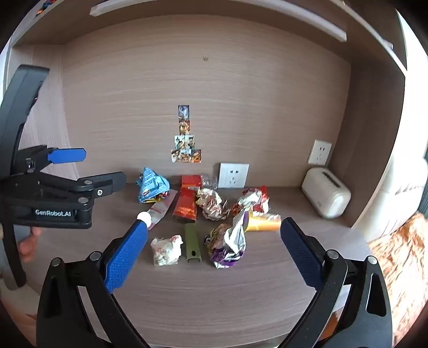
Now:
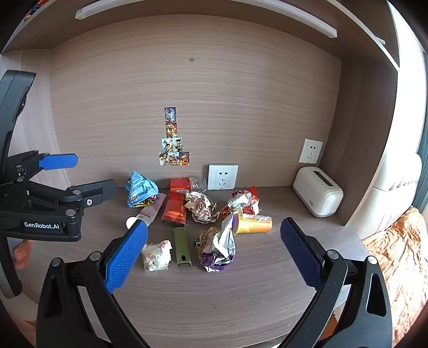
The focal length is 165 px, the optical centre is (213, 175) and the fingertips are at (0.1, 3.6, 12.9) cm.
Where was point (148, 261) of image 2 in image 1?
[157, 256]
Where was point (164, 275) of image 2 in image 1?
[172, 270]
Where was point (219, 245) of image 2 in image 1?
[230, 241]
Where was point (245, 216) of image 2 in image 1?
[255, 214]
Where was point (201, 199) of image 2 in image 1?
[212, 196]
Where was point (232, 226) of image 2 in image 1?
[243, 222]
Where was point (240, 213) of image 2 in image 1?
[250, 211]
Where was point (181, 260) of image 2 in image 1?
[191, 255]
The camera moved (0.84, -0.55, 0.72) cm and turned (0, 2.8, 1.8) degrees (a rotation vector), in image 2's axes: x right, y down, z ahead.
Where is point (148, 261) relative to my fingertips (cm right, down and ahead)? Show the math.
In image 1: (157, 256)
Lens distortion: too large to triangulate
Depth by eye ≈ 25.4 cm
Right of the camera ≈ -12.0 cm
Down from the camera ≈ 15.8 cm
Offset = (right, down, depth) - fingertips = (-12.0, 15.8, 25.4) - (0.1, 3.6, 12.9) = (-12.1, 12.2, 12.5) cm
If I closed now, would that point be between the fingertips? no
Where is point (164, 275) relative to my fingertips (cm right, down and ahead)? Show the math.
In image 1: (172, 270)
Lens distortion: too large to triangulate
Depth by eye ≈ 25.6 cm
Right of the camera ≈ -9.2 cm
Down from the camera ≈ 18.6 cm
Offset = (right, down, depth) - fingertips = (-9.2, 18.6, 25.6) - (0.1, 3.6, 12.9) = (-9.3, 15.0, 12.7) cm
If I closed now, would that point be between the fingertips? no
